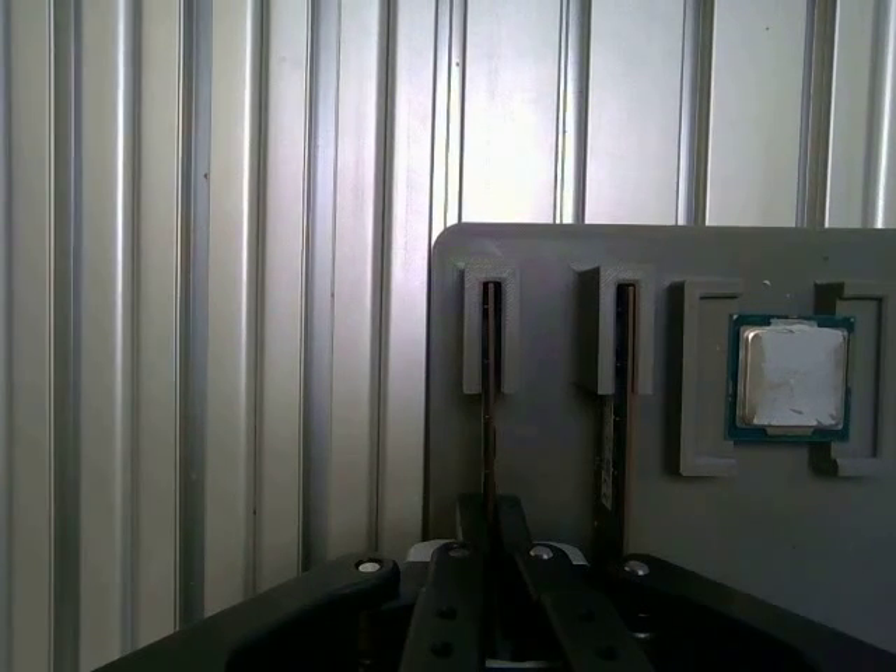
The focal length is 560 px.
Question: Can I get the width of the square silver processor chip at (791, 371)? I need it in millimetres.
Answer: ~32 millimetres.

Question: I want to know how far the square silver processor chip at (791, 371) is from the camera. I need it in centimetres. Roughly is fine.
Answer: ~16 centimetres.

